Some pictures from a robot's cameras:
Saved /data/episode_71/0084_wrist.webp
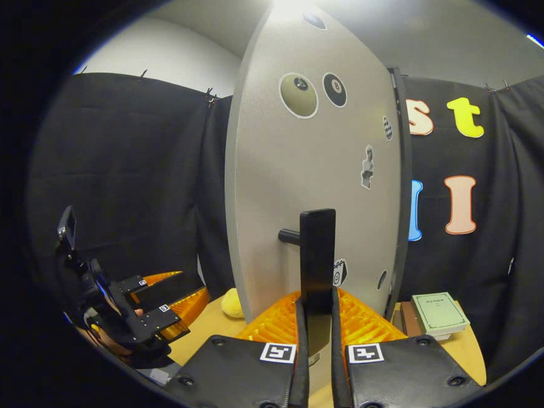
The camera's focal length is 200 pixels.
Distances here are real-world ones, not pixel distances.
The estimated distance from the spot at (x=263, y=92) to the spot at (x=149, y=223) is seven hundred eighteen millimetres.
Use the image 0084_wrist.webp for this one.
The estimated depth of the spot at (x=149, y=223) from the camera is six hundred fifty-one millimetres.
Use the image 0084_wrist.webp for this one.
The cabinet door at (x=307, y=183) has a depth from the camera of one hundred fifty-seven millimetres.
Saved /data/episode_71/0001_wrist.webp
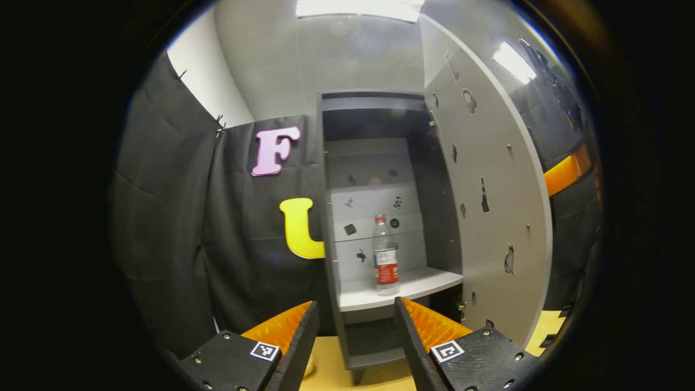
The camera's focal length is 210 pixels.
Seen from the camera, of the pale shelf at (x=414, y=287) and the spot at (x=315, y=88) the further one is the spot at (x=315, y=88).
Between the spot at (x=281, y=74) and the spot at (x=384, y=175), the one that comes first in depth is the spot at (x=384, y=175).
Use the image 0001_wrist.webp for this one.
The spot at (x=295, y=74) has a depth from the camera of two thousand one hundred fifty-one millimetres.
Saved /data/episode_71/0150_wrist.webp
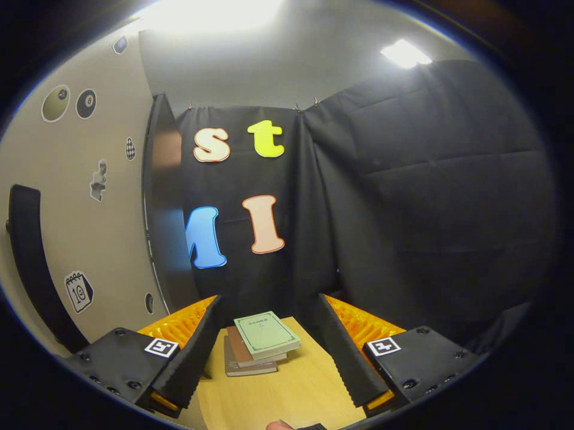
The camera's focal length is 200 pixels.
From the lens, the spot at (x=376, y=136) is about seven hundred sixty millimetres away.
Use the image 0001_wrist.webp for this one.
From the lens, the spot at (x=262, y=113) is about two thousand eight hundred eighty-eight millimetres away.
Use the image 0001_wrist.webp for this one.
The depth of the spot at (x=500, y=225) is three hundred twenty-two millimetres.
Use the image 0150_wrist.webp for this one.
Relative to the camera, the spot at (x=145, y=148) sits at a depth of three hundred six millimetres.
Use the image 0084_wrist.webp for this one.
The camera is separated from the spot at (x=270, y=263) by one hundred forty-three millimetres.
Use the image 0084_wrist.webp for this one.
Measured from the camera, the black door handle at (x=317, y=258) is one hundred twenty-one millimetres away.
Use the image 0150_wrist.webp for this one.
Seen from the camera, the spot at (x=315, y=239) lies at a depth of nine hundred twenty-one millimetres.
